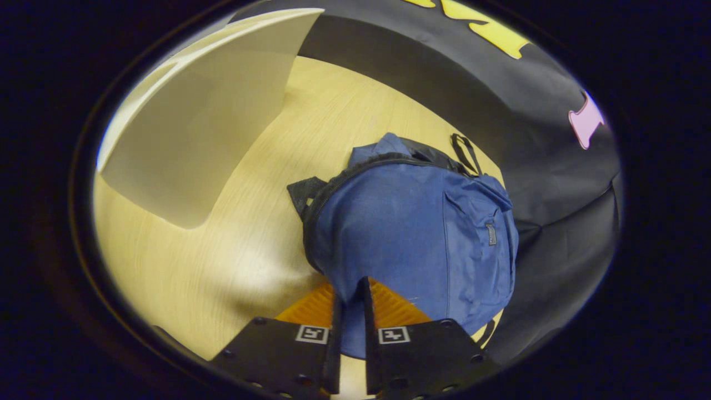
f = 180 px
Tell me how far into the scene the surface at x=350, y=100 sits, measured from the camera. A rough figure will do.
About 30 centimetres.
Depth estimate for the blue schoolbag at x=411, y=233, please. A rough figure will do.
About 18 centimetres.
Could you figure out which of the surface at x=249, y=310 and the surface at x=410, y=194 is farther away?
The surface at x=410, y=194.
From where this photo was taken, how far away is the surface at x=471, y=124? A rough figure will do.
About 40 centimetres.
